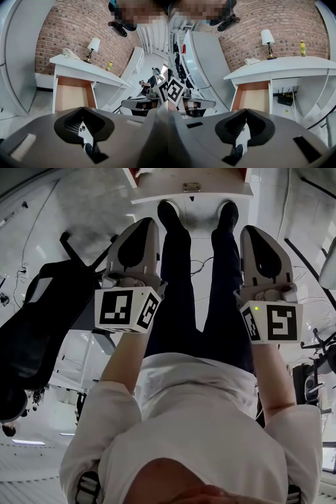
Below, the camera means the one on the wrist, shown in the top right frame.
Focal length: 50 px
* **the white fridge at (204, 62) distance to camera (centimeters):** 42.5
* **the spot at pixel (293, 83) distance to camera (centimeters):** 67.8
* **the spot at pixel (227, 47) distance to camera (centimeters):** 71.9
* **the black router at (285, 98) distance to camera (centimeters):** 82.5
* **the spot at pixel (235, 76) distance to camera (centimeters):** 30.1
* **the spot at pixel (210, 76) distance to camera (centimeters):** 52.2
